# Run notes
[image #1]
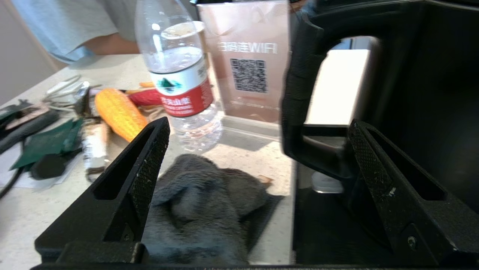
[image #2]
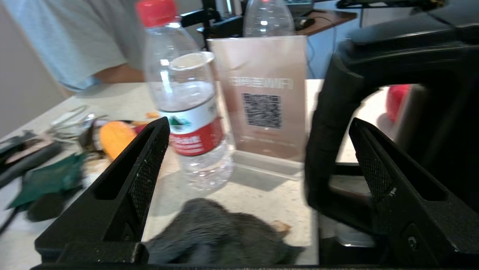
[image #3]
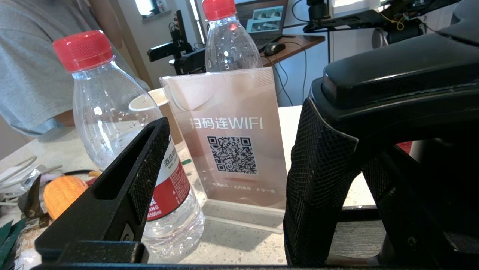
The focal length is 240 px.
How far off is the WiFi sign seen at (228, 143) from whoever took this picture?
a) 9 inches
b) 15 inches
a) 9 inches

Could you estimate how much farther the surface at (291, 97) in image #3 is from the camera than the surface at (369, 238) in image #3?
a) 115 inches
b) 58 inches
b) 58 inches

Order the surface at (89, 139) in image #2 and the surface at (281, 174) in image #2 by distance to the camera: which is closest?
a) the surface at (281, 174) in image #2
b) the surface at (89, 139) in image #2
a) the surface at (281, 174) in image #2

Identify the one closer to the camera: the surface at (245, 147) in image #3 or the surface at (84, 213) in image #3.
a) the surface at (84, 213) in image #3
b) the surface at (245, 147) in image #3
a) the surface at (84, 213) in image #3

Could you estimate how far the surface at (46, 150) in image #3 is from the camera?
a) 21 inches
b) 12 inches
a) 21 inches

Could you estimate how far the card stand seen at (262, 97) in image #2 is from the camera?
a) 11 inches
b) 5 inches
a) 11 inches

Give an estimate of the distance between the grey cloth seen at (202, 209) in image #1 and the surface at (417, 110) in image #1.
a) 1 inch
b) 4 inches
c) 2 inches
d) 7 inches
d) 7 inches

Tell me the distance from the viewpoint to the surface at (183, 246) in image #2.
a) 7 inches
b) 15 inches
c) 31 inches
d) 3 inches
a) 7 inches

